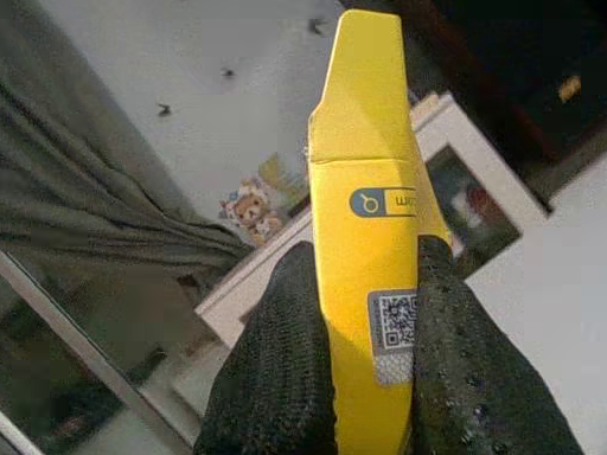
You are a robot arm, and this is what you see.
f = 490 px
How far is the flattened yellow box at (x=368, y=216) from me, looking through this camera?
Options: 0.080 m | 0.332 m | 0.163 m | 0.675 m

0.080 m

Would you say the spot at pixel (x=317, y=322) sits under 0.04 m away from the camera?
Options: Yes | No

No

